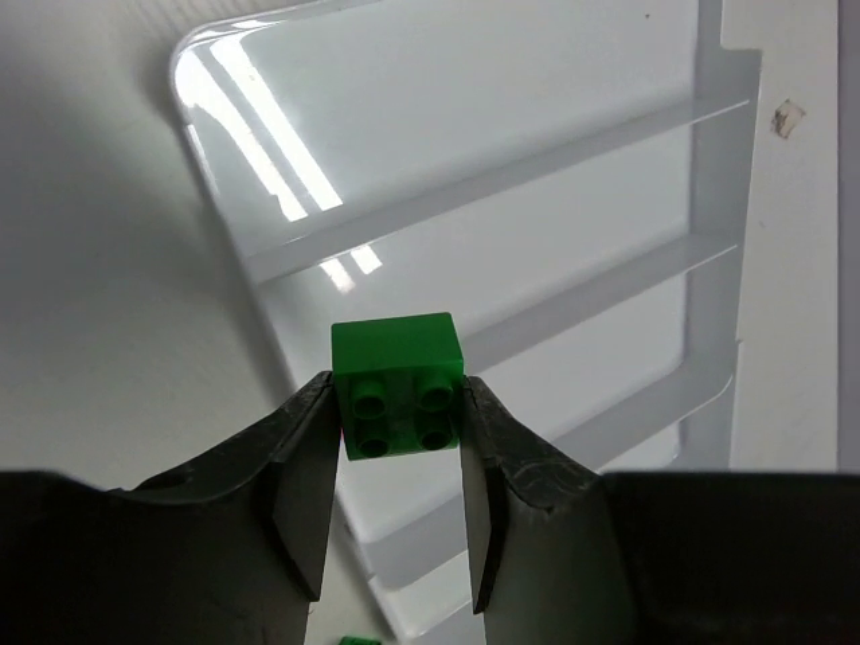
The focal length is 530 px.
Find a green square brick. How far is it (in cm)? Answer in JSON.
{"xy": [395, 366], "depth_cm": 12.9}
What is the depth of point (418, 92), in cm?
21.8
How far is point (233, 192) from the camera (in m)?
0.20
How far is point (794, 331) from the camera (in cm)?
44.5
